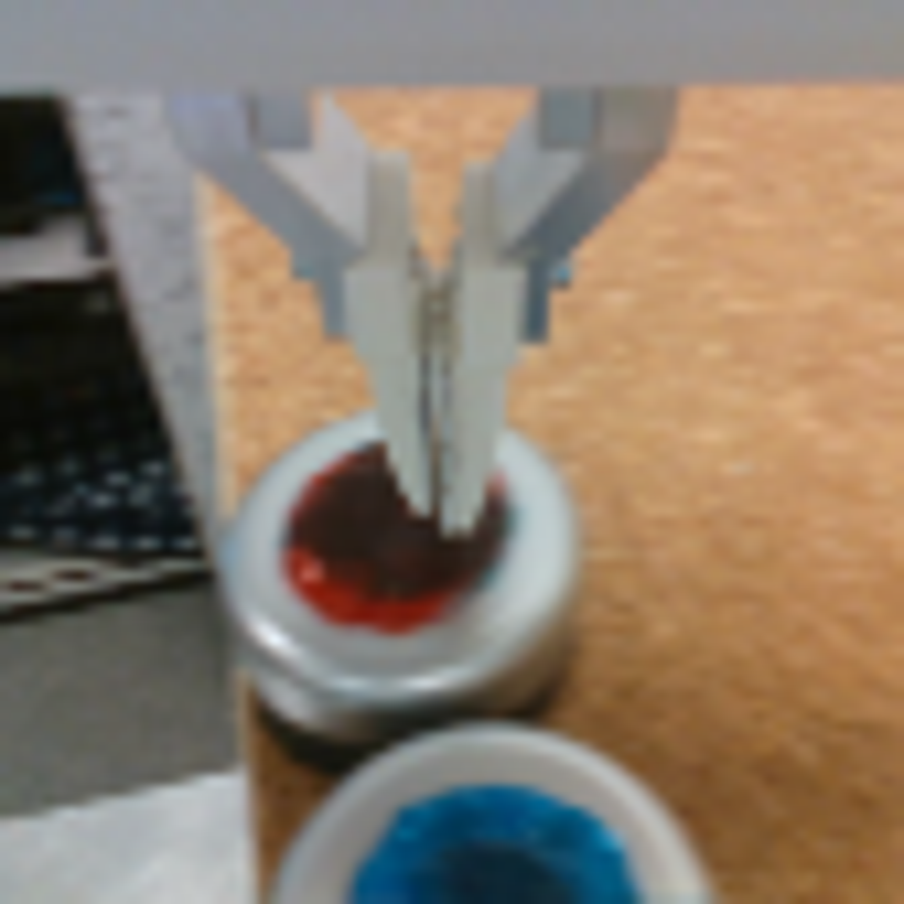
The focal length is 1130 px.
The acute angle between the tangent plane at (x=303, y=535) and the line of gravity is 76°.
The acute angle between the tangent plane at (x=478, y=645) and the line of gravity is 61°.
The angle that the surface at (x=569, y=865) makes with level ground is 4°.
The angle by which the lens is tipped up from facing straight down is 40°.
